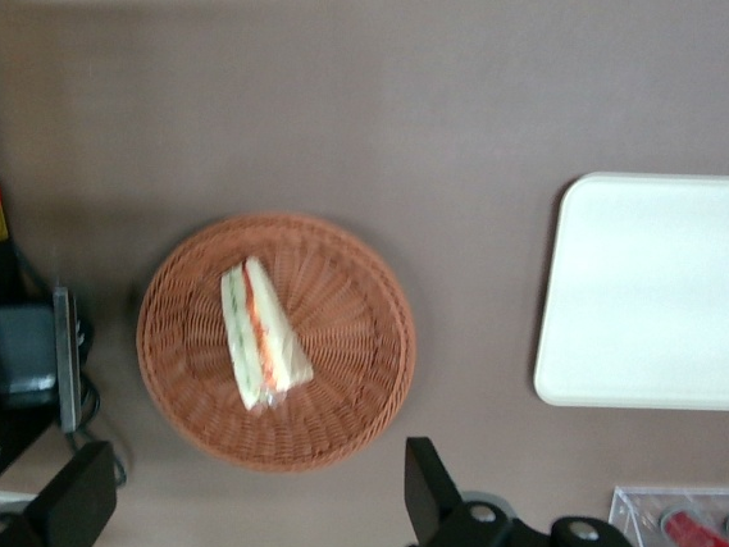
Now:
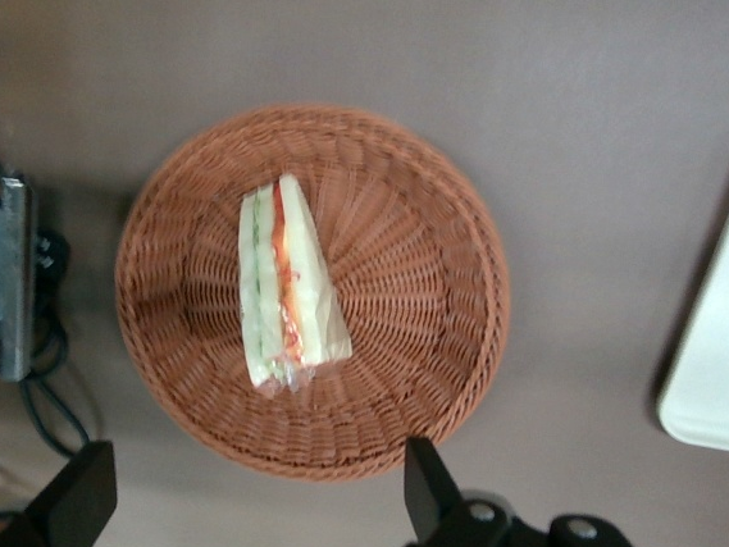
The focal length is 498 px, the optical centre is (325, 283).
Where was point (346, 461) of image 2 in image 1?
[319, 454]
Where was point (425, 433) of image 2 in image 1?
[372, 425]
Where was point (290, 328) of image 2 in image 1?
[266, 368]
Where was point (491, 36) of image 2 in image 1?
[377, 149]
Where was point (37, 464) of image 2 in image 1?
hidden
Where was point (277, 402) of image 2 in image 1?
[264, 420]
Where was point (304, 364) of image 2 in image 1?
[278, 390]
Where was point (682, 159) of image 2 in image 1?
[516, 214]
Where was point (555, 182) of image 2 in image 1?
[436, 239]
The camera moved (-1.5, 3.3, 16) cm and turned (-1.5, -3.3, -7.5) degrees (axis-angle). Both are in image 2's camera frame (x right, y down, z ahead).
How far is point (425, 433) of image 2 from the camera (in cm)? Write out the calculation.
Match in image 1: (372, 425)
Lens distortion: small
With the camera's turn undone = (372, 425) rotated by (1.5, 3.3, 7.5) degrees = (382, 419)
Parallax in x = 382 − 425 = -43 px
Pixels from centre = 382 − 325 = 57 px
Depth = (focal length × move right − pixels from centre × move ahead) ÷ parallax = (498 × (-1.5) − 57 × 16) ÷ (-43) = (-747 − 912) ÷ (-43) = -1659 ÷ (-43) = 38.6 cm
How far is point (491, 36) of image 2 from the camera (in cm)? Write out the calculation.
Match in image 1: (377, 149)
Lens distortion: small
With the camera's turn undone = (377, 149) rotated by (1.5, 3.3, 7.5) degrees = (425, 144)
Parallax in y = 144 − 36 = 108 px
Pixels from centre = 144 − 283 = -139 px
Depth = (focal length × move down − pixels from centre × move ahead) ÷ parallax = (498 × 3.3 − (-139) × 16) ÷ 108 = (1643.4 − (-2224)) ÷ 108 = 3867.4 ÷ 108 = 35.8 cm
